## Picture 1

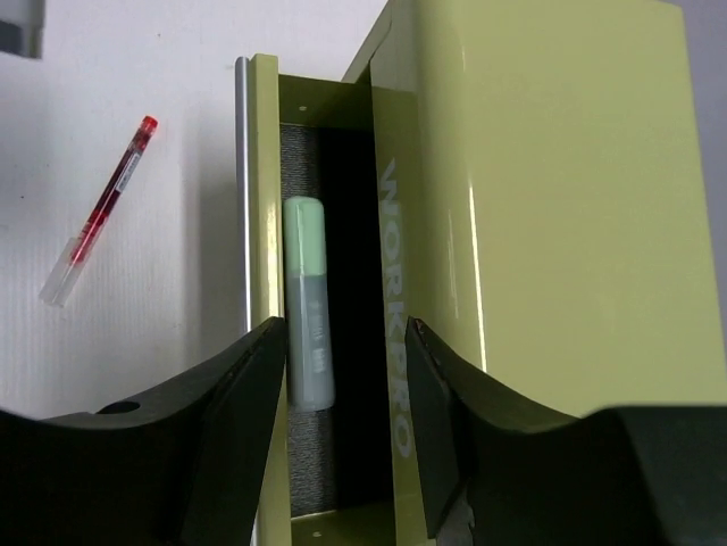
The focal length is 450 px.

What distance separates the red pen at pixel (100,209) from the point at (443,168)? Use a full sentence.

A string stretched from the red pen at pixel (100,209) to the point at (443,168) would measure 24.7 cm.

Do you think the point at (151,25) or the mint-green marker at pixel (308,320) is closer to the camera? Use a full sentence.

For the point at (151,25) versus the mint-green marker at pixel (308,320), closer to the camera is the mint-green marker at pixel (308,320).

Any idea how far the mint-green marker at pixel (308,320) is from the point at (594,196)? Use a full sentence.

Measured point to point, the mint-green marker at pixel (308,320) and the point at (594,196) are 14.5 cm apart.

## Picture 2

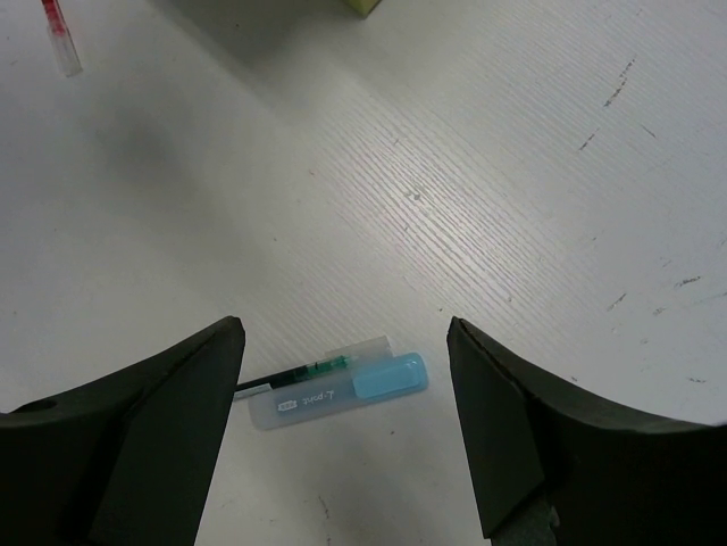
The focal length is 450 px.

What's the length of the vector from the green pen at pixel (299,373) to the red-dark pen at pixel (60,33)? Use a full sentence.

Going straight from the green pen at pixel (299,373) to the red-dark pen at pixel (60,33) covers 32.8 cm.

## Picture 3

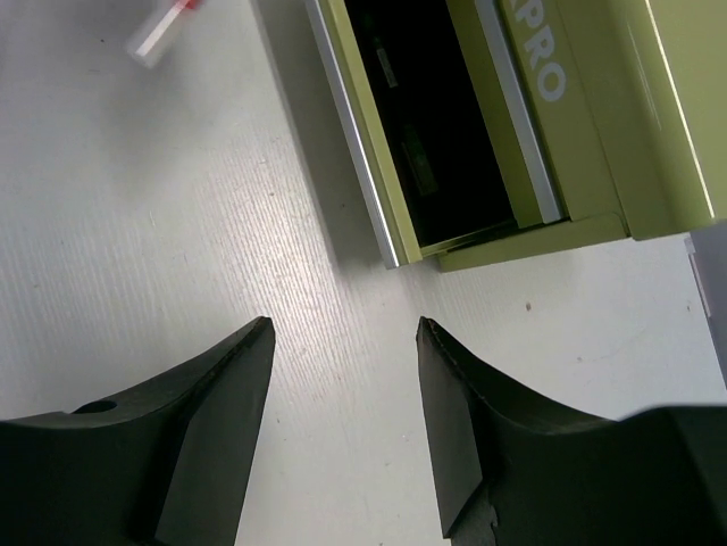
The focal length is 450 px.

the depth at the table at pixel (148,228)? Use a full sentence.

The distance between the lens and the table at pixel (148,228) is 29.5 cm.

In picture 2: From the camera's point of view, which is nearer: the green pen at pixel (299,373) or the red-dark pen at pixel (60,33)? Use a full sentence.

Weighing the green pen at pixel (299,373) against the red-dark pen at pixel (60,33) for camera distance, the nearer is the green pen.

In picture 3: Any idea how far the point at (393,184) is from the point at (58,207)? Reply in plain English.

Straight-line distance, the point at (393,184) to the point at (58,207): 21.1 cm.

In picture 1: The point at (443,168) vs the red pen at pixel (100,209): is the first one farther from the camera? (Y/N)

N

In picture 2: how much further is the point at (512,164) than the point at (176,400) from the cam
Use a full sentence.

Compared with the point at (176,400), the point at (512,164) is farther from the lens by 19.3 cm.

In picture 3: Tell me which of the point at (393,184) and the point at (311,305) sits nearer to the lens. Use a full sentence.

Weighing the point at (393,184) against the point at (311,305) for camera distance, the nearer is the point at (393,184).

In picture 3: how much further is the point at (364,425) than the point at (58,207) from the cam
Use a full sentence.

The camera's distance to the point at (364,425) is greater than its distance to the point at (58,207) by 5.5 cm.

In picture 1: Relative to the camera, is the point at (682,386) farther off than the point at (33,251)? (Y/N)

N

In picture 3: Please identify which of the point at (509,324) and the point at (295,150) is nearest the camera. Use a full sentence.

The point at (509,324) and the point at (295,150) differ in depth, and the closer of them is the point at (295,150).

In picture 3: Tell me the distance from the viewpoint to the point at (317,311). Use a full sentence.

In camera coordinates, the point at (317,311) has a depth of 32.8 cm.

